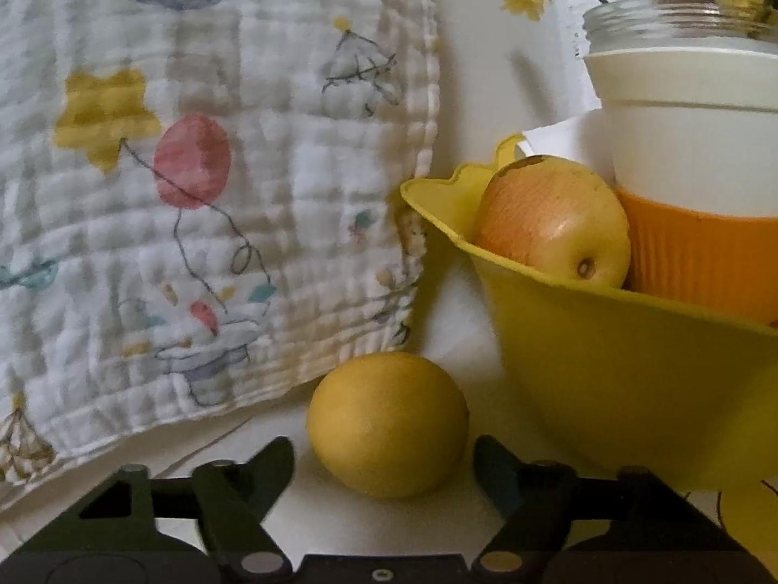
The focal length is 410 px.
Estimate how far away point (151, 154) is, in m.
0.086
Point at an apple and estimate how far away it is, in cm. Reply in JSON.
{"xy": [548, 216], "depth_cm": 11.1}
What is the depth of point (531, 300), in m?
0.096
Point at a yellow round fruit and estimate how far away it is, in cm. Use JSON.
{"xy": [388, 417], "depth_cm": 13.5}
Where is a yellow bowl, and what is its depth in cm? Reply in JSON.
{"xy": [697, 395], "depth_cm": 6.9}
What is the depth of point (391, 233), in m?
0.144
